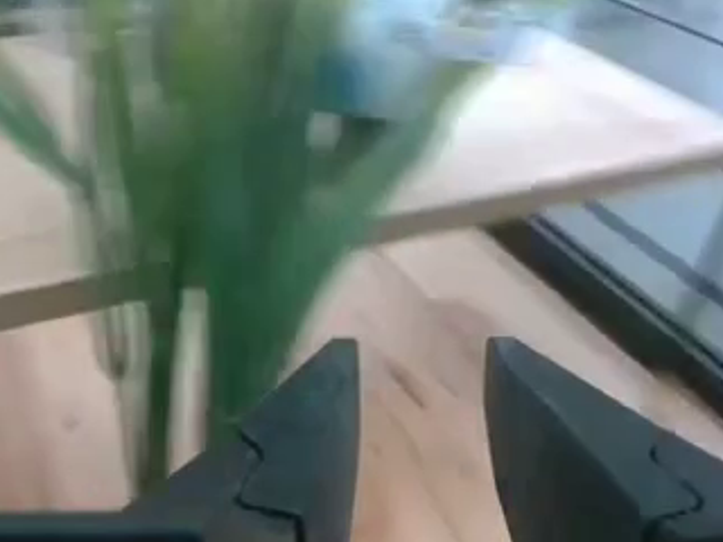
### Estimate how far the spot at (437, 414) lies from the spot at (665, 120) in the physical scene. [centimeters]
Roughly 17.7 cm in a straight line.

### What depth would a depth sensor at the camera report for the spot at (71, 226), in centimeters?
Looks like 21.3 cm.

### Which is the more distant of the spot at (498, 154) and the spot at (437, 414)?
The spot at (437, 414) sits farther back.

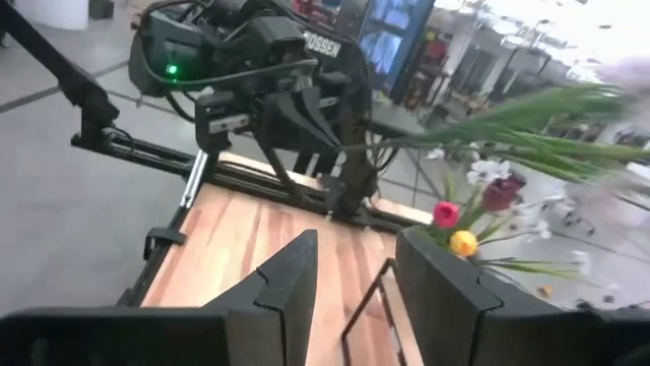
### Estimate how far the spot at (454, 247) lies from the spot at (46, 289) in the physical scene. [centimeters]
Roughly 155.4 cm in a straight line.

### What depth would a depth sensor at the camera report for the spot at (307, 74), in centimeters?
Looks like 34.5 cm.

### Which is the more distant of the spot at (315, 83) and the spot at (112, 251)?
The spot at (112, 251) sits farther back.

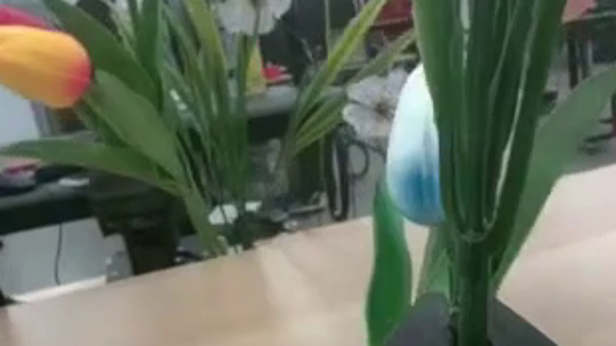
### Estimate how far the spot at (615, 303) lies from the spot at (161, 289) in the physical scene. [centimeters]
Roughly 20.3 cm in a straight line.

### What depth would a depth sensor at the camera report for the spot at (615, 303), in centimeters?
Looks like 21.1 cm.

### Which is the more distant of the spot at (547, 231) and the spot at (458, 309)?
The spot at (547, 231) sits farther back.

